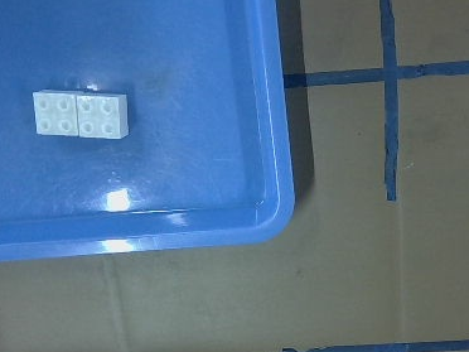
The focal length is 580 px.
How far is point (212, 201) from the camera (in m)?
0.48
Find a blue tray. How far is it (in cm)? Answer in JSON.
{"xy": [144, 4], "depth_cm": 43.9}
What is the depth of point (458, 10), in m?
0.43
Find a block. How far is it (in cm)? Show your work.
Position in the image: (102, 111)
Edge pixels: (78, 116), (126, 116)
Span in pixels = 126 − 78 = 48 px
Physical span ≈ 3.6 cm
Depth = focal length × physical span ÷ span in pixels = 580 × 3.6 ÷ 48 = 43.5 cm
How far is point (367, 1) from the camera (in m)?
0.43
